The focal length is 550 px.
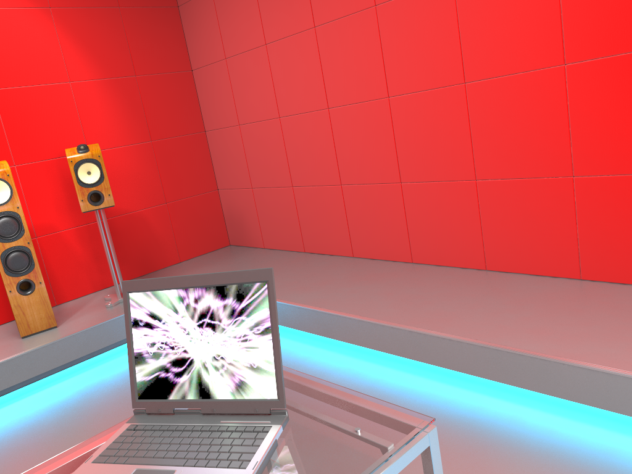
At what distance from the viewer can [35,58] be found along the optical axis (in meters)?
3.71

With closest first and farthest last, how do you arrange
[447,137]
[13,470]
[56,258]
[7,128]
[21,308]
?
[13,470] < [447,137] < [21,308] < [7,128] < [56,258]

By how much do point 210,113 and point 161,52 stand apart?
1.95 feet

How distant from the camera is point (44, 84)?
3.75 meters

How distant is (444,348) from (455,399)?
211 millimetres

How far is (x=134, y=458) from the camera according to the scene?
96cm

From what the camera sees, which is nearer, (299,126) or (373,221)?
(373,221)

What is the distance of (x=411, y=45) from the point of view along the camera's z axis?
293 centimetres

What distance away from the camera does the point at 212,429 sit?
101cm

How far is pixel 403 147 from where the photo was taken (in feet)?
10.4

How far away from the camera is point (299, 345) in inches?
121

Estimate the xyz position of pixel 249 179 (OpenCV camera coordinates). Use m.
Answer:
(-0.53, -0.46, 4.34)

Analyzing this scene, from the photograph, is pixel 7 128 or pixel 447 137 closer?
pixel 447 137

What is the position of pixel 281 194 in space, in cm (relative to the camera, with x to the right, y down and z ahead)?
(-26, -32, 410)

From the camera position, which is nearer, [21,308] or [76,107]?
[21,308]

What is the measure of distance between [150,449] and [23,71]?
3.48 meters

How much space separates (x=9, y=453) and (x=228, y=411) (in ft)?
6.51

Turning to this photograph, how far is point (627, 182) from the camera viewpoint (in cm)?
235

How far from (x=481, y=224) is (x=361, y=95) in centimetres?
106

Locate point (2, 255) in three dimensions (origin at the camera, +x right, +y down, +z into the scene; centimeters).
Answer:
(-181, 11, 316)

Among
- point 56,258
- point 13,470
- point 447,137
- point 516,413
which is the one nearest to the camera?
point 516,413

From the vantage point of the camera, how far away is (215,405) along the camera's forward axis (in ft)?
3.46

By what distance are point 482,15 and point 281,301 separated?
1793 millimetres
